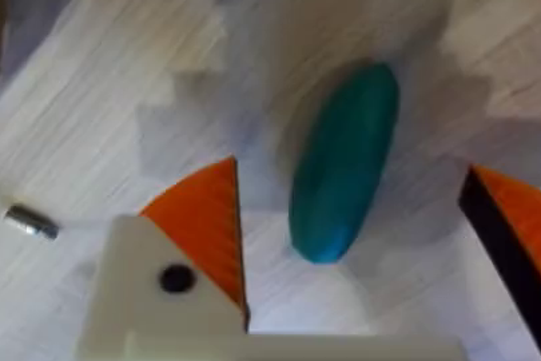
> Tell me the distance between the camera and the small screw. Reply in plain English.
I'd estimate 22.7 centimeters.
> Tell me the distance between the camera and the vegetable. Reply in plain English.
I'd estimate 17.7 centimeters.
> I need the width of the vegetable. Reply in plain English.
Around 3.1 centimeters across.
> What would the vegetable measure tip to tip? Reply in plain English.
About 8.7 centimeters, I think.
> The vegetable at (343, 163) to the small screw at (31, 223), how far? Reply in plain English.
I get 14.7 centimeters.
